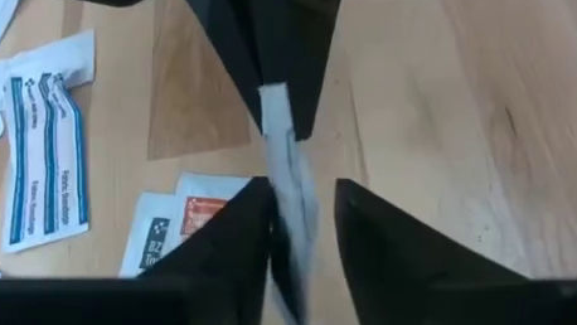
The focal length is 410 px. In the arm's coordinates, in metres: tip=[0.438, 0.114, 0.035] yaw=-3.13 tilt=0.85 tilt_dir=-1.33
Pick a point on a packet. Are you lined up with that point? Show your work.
Packet: at (286, 168)
Spot straight below the gripper: (304, 192)
Error right in the picture ≈ -0.001 m
Error up in the picture ≈ 0.000 m
Picture right, in the arm's axes = (cos(yaw), sin(yaw)) = (cos(-3.13), sin(-3.13)) = (-1.000, -0.012)
Picture up, in the arm's axes = (-sin(yaw), cos(yaw)) = (0.012, -1.000)
Move = error right * picture right + error up * picture up = -0.001 * (-1.000, -0.012) + 0.000 * (0.012, -1.000) = (0.001, 0.000) m
Goal = tip + move = (0.438, 0.114) + (0.001, 0.000) = (0.439, 0.114) m
Length of the move = sqrt(0.001^2 + 0.000^2) = 0.001 m
Lined up (within 0.02 m)? 0.001 < 0.02, so yes
